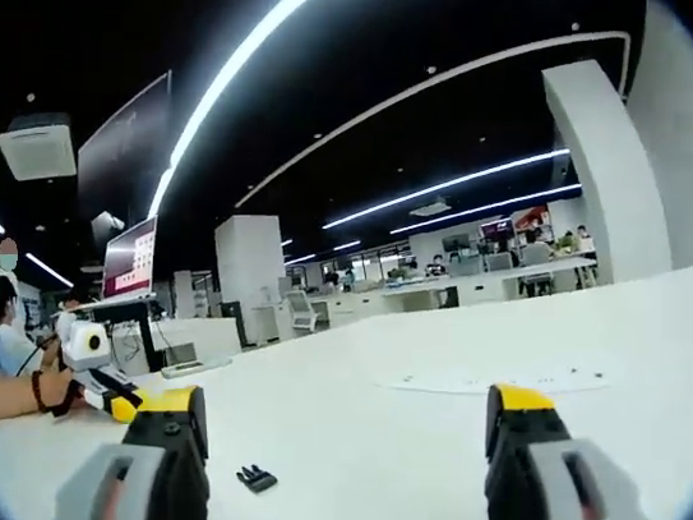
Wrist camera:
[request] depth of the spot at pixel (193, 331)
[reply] about 174 cm
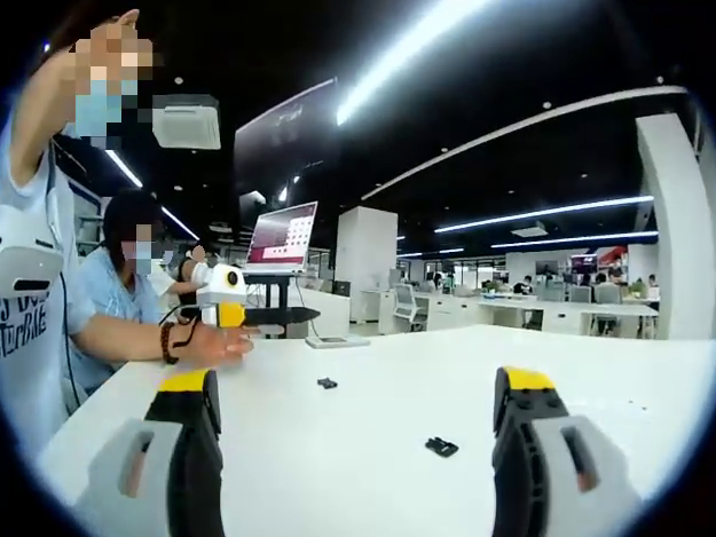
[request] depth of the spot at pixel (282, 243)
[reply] about 83 cm
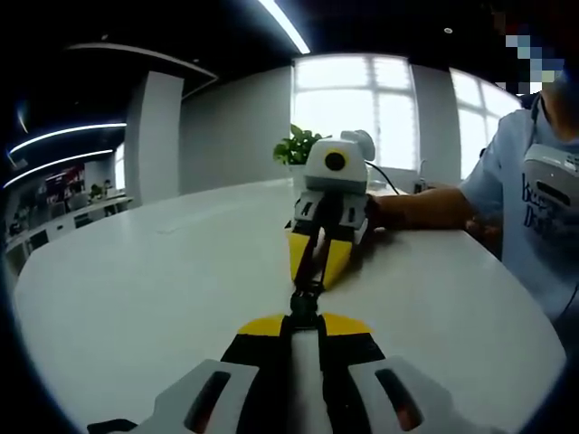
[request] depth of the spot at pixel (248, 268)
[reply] about 20 cm
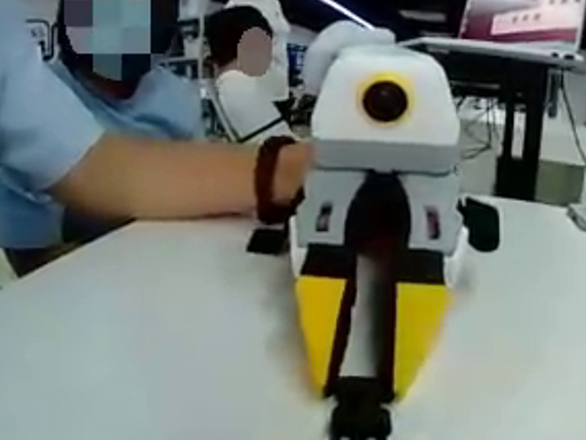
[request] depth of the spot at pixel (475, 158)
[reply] about 168 cm
